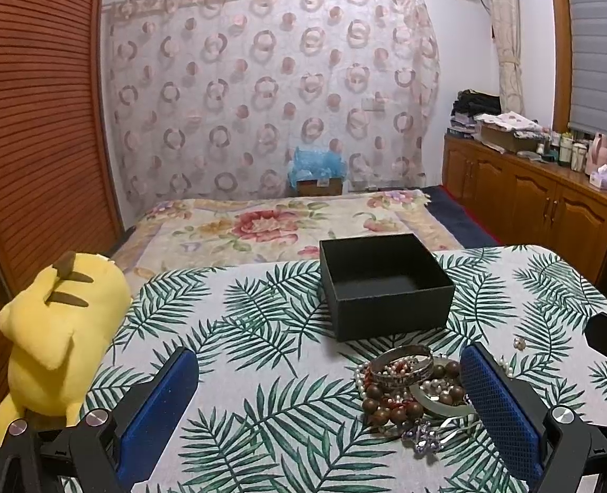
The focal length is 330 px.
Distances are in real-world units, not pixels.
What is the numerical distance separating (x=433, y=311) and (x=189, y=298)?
0.305m

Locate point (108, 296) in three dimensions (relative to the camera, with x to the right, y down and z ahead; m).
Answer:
(-0.429, 0.105, 0.617)

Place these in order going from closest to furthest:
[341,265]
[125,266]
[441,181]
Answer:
[341,265] → [125,266] → [441,181]

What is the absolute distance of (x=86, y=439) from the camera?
0.055 meters

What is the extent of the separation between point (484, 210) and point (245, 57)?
6.028 feet

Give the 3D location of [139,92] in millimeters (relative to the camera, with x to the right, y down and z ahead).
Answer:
(-1133, -1043, 1840)

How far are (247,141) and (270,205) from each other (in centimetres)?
82.9

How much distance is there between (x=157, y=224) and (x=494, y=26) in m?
2.498

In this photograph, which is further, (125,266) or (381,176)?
(381,176)

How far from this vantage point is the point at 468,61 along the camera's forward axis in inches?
76.57

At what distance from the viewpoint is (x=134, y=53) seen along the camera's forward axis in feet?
5.624

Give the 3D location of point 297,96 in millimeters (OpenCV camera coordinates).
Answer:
(-53, -1005, 2026)

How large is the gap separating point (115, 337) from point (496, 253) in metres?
0.570

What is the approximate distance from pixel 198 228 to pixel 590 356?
1.309 m

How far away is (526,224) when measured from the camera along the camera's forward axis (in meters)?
1.451

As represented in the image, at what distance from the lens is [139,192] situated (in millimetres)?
2146

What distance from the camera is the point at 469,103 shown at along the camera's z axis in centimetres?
191.9

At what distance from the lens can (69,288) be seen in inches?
21.68

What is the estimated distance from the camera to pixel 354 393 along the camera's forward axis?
0.890 feet

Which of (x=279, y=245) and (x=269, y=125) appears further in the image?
(x=269, y=125)

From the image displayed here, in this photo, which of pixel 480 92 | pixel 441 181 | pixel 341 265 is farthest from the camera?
pixel 441 181

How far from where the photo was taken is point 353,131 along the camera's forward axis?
2155mm

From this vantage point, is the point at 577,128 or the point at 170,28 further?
the point at 170,28
